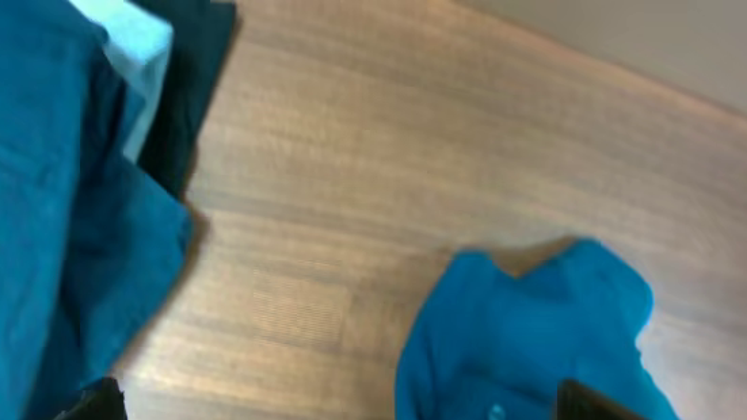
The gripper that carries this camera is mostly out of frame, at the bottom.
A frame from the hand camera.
lateral correction for the black garment at (x=190, y=81): Left.
the black garment at (x=190, y=81) depth estimate: 33.0 centimeters.
Tool tip up/down in camera frame to the black garment at (x=190, y=81): Up.
